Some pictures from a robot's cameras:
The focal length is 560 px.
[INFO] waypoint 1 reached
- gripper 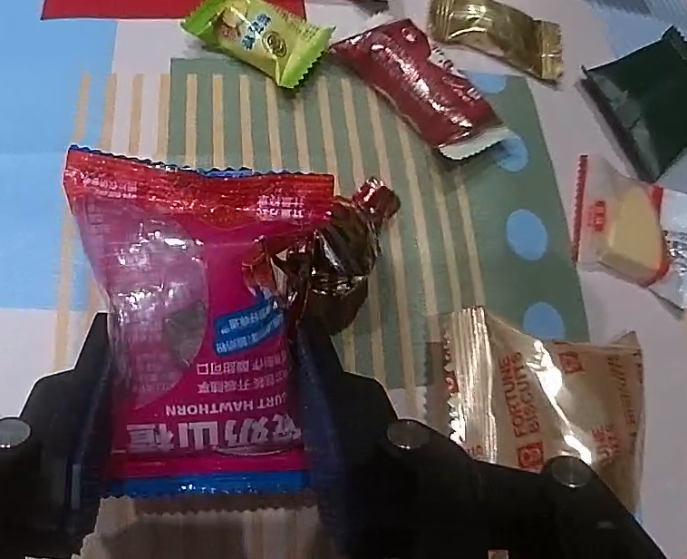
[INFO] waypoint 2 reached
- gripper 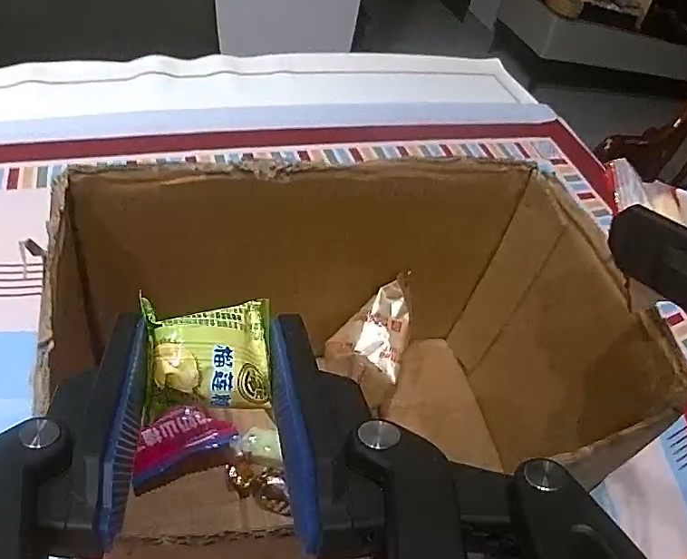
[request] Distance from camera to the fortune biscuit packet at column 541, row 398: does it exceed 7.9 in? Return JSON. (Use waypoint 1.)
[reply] {"estimate": false}
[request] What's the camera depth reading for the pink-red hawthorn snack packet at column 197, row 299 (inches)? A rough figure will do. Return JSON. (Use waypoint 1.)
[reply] {"estimate_in": 4}
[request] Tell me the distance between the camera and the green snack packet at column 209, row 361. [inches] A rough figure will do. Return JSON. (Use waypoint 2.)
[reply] {"estimate_in": 5}
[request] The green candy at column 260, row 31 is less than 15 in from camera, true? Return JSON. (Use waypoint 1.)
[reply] {"estimate": true}
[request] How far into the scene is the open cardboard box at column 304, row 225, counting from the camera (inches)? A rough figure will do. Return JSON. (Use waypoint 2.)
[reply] {"estimate_in": 10}
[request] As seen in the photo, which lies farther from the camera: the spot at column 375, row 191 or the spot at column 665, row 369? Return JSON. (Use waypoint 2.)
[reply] {"estimate": "spot at column 375, row 191"}
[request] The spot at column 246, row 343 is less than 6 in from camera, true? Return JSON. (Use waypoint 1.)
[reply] {"estimate": true}
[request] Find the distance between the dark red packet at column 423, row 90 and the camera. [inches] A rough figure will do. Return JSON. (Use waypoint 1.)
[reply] {"estimate_in": 7}
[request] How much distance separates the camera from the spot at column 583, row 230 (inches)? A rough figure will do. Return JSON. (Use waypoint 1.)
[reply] {"estimate_in": 7}
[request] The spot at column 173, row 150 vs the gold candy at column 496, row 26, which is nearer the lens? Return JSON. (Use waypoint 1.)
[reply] {"estimate": "spot at column 173, row 150"}
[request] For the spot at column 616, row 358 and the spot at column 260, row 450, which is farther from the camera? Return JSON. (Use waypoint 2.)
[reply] {"estimate": "spot at column 260, row 450"}
